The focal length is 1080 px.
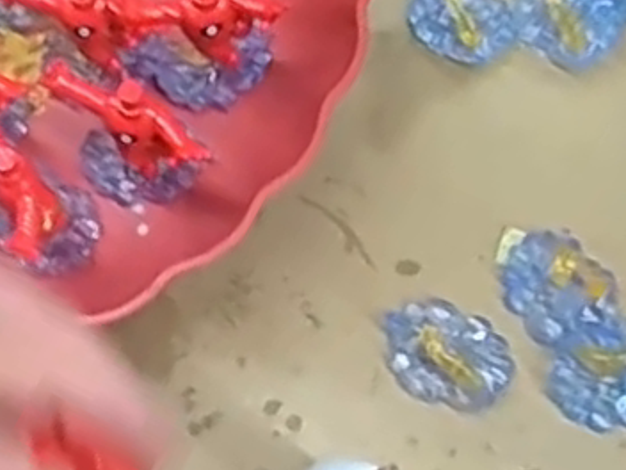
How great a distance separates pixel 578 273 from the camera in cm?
34.3

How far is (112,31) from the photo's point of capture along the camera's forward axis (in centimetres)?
32.9

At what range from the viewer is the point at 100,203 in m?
0.34

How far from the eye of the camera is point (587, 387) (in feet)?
1.07

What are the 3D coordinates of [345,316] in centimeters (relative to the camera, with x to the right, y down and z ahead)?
(1.0, 2.5, 33.5)

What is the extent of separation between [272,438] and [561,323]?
0.308ft

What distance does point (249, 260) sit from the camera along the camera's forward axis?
33.7cm

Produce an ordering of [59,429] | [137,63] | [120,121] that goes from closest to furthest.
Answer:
[59,429], [120,121], [137,63]

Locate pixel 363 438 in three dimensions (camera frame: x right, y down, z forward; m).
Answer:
(0.015, 0.060, 0.321)

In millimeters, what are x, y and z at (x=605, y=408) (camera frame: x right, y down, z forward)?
(85, 51, 329)

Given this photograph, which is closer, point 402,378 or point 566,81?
point 402,378

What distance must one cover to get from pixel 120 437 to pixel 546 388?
182mm

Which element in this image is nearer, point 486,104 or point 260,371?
point 260,371

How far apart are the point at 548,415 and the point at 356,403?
0.06 metres

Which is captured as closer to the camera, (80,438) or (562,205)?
(80,438)

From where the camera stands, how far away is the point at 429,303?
339 millimetres

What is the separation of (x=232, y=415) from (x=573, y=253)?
116 millimetres

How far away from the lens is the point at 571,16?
1.223 ft

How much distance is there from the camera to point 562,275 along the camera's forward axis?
1.128ft

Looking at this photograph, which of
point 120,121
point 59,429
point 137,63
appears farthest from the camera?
point 137,63

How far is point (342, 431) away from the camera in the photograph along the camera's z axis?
1.056 feet

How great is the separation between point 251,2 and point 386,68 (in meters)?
0.07

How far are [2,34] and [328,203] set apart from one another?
12.5 centimetres
